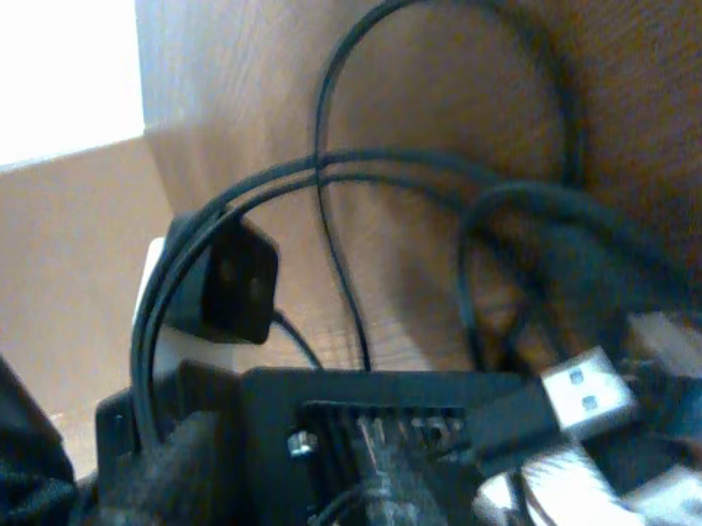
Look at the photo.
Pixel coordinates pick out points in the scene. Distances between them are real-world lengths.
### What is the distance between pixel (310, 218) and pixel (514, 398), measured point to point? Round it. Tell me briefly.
Roughly 6 inches in a straight line.

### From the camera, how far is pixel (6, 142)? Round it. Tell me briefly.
Roughly 26 inches.

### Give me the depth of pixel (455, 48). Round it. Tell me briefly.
Looks like 5 inches.

